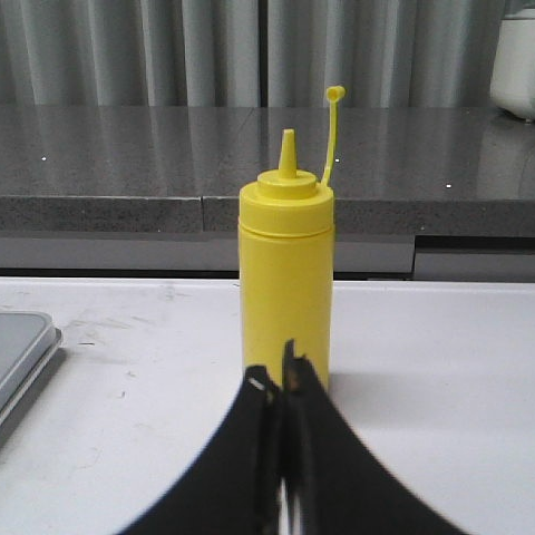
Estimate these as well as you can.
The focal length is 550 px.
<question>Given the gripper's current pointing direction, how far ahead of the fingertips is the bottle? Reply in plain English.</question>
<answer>Looking down the gripper's axis, the fingertips are behind the bottle by 21.1 cm.</answer>
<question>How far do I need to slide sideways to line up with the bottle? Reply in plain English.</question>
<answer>The left/right gap between the gripper fingers and the bottle measures 0.6 cm to the right.</answer>
